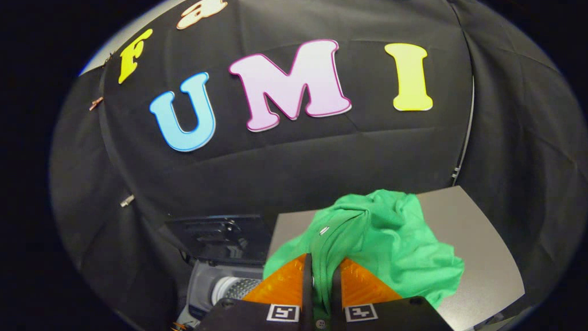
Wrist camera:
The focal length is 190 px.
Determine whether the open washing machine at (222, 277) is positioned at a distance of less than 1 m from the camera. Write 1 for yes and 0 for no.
1
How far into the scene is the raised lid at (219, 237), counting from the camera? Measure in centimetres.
43.4 cm
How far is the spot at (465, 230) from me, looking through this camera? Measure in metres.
0.172 m
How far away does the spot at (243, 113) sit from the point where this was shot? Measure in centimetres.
61.4 cm
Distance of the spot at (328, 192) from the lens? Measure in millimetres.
743 mm
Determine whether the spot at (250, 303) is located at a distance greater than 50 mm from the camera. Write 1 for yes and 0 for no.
1
